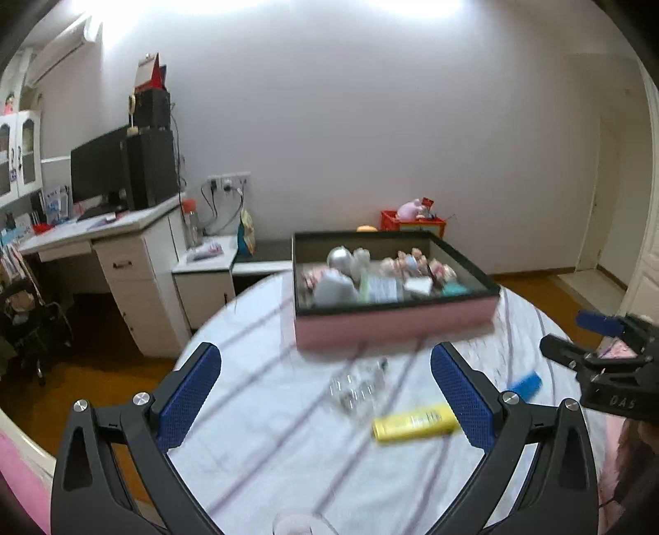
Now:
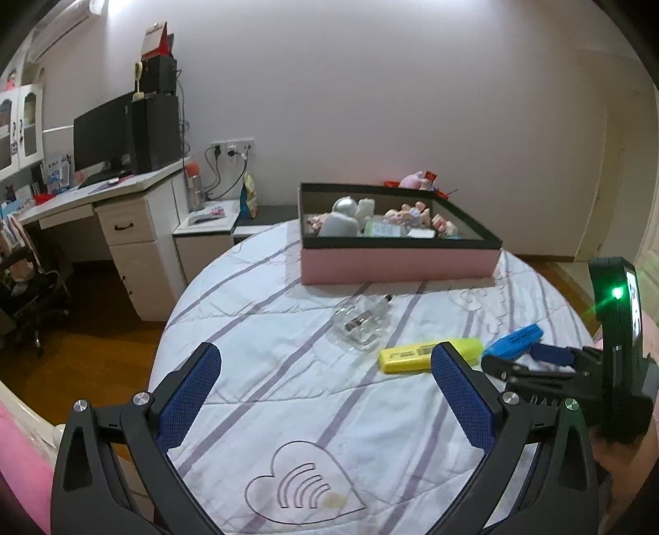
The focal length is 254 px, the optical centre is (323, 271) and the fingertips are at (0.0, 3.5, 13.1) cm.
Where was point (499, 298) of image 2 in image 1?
[498, 348]
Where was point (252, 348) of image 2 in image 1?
[250, 421]
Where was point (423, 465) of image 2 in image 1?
[412, 527]
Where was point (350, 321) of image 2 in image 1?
[345, 396]
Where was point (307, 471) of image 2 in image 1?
out of view
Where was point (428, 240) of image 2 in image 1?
[425, 298]
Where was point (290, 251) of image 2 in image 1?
[284, 312]
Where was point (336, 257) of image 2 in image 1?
[330, 323]
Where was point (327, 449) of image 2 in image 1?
[324, 517]
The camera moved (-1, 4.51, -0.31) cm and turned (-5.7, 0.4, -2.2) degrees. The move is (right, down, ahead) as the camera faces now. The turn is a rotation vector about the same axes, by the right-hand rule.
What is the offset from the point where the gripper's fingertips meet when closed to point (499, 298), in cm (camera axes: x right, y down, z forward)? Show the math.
Match in image 1: (498, 348)
Lens distortion: too large to triangulate
Depth ≈ 27.1 cm
Right of the camera ≈ 23.0 cm
Down from the camera ≈ 3.6 cm
Offset = (right, down, depth) - fingertips = (23.0, 3.6, 27.1) - (0.0, 3.5, 13.1) = (23.0, 0.1, 14.0) cm
Is that point where the fingertips would close? no
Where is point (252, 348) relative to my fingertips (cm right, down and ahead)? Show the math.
Match in image 1: (250, 421)
Lens distortion: too large to triangulate
Depth ≈ 20.5 cm
Right of the camera ≈ -6.0 cm
Down from the camera ≈ 6.6 cm
Offset = (right, down, depth) - fingertips = (-6.0, 6.6, 20.5) - (0.0, 3.5, 13.1) = (-6.0, 3.1, 7.4) cm
Is that point where the fingertips would close? no
